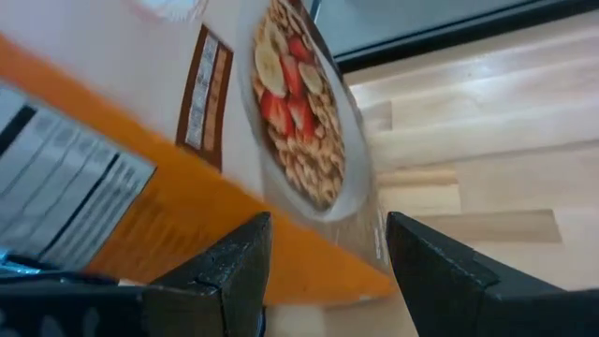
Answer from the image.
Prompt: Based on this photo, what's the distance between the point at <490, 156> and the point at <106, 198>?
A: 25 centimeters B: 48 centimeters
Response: A

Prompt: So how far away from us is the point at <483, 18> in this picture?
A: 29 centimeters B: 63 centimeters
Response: A

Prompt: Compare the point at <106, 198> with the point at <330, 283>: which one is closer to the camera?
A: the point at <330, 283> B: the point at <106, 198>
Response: B

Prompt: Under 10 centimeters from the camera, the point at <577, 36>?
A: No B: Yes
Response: A

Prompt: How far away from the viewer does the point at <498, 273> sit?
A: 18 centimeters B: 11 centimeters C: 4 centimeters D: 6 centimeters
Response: D

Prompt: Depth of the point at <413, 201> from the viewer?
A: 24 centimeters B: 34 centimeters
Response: A

